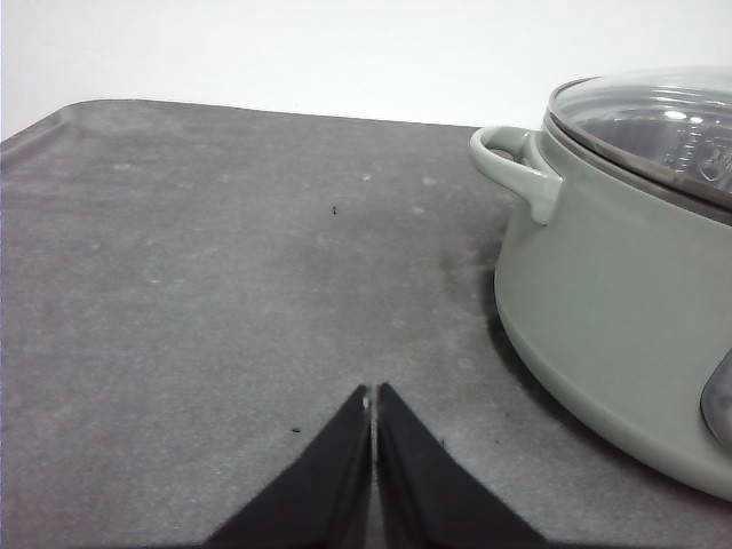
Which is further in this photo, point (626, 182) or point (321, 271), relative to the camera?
point (321, 271)

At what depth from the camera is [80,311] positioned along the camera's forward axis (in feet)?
1.06

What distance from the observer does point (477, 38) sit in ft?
2.20

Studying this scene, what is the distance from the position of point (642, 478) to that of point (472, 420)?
84 mm

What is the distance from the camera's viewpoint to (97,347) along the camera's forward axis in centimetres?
29.8

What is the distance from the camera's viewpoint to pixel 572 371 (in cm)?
24.7

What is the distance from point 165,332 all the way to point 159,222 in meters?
0.14

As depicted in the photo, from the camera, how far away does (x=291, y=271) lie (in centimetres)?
38.1

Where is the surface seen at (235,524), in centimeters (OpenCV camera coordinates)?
(-2.0, 3.5, 7.3)

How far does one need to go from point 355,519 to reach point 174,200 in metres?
0.42

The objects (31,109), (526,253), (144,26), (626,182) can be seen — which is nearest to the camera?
(626,182)

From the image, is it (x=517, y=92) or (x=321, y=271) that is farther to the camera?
(x=517, y=92)

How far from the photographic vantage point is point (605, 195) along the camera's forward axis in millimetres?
216

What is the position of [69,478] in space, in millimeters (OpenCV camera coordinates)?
(-136, 90, 228)

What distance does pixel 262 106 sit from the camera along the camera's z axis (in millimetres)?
710

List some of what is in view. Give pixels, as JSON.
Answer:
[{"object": "clear glass lid", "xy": [657, 120]}]

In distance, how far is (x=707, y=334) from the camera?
19.5cm

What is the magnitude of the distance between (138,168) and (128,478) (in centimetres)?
36.6
